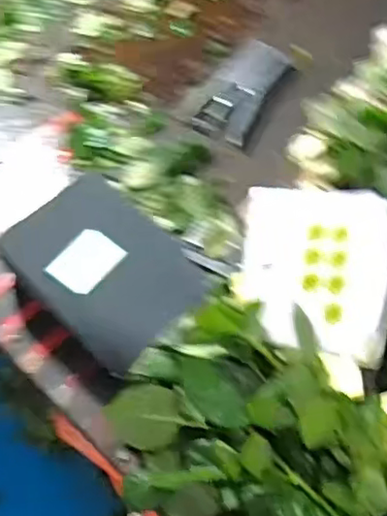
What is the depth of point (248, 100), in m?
0.896
